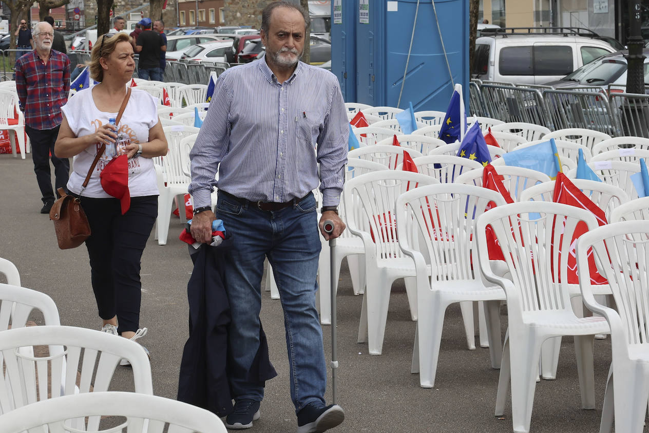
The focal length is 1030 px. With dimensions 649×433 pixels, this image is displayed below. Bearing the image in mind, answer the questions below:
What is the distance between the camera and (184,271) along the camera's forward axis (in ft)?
27.4

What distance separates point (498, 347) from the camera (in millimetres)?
5777

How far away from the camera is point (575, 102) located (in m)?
12.6

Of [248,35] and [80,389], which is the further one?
[248,35]

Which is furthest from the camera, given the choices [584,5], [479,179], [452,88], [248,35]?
[584,5]

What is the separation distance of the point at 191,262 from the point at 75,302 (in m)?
1.52

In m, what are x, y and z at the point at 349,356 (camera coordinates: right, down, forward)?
(0.15, 0.83, 6.07)

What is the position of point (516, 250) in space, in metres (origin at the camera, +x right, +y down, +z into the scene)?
(1.00, 0.18, 5.32)

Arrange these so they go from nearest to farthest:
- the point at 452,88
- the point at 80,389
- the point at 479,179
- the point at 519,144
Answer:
the point at 80,389
the point at 479,179
the point at 519,144
the point at 452,88

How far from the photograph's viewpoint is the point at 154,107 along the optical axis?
18.7 feet

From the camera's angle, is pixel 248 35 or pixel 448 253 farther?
pixel 248 35

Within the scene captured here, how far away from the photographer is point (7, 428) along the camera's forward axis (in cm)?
240

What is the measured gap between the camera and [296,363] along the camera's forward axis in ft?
15.1

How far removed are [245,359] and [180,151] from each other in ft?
16.2

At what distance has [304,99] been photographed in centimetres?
442

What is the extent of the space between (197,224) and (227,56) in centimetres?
2795

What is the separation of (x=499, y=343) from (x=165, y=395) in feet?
6.15

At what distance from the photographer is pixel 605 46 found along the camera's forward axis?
60.7 ft

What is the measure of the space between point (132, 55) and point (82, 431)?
333 centimetres

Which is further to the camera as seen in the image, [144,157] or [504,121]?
[504,121]

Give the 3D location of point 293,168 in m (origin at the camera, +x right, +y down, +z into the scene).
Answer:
(-0.13, -0.21, 4.45)

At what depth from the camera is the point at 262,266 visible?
15.2ft

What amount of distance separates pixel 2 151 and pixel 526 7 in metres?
29.4
